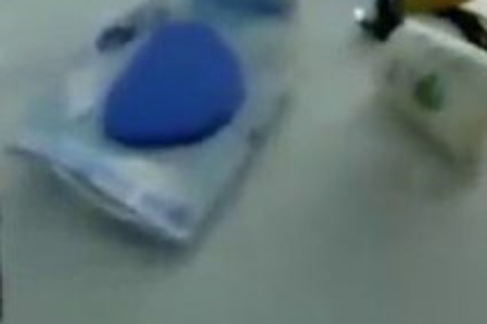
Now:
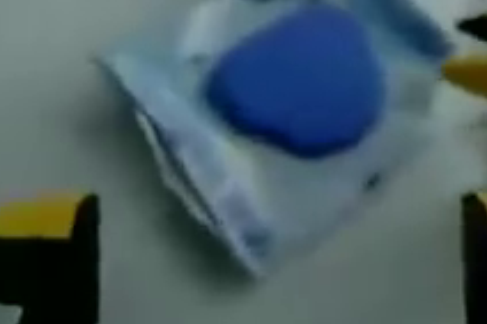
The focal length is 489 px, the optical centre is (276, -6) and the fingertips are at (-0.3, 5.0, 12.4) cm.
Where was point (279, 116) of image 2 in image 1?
[161, 122]
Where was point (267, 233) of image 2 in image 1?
[183, 206]
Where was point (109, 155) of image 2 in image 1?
[43, 206]
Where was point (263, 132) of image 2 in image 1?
[152, 140]
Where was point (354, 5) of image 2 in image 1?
[198, 11]
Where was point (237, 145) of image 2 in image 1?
[136, 158]
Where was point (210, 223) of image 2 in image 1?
[133, 217]
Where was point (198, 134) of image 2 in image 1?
[103, 163]
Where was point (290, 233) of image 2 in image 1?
[202, 199]
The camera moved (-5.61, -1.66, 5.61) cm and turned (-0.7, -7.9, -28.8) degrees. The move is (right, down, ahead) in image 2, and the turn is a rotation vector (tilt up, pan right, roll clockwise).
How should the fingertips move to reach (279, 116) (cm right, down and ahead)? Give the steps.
In image 1: (161, 122)
Lens distortion: too large to triangulate
Depth: about 21.3 cm
Right of the camera = (x - centre x) * depth / focal length = (279 - 276) * 21.3 / 489 = 0.1 cm
Down from the camera = (y - centre y) * depth / focal length = (116 - (-6)) * 21.3 / 489 = 5.3 cm
Offset = (right, down, depth) - fingertips = (0.1, 5.3, 21.3) - (-0.3, 5.0, 12.4) = (0.4, 0.3, 8.9) cm
If I closed now, would that point be between the fingertips? no
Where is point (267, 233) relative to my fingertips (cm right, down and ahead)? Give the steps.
In image 1: (183, 206)
Lens distortion: too large to triangulate
Depth: about 16.9 cm
Right of the camera: about -0.3 cm
Down from the camera: about 9.0 cm
Offset = (right, down, depth) - fingertips = (-0.3, 9.0, 16.9) - (-0.3, 5.0, 12.4) = (0.0, 4.0, 4.5) cm
If I closed now, would that point be between the fingertips? no
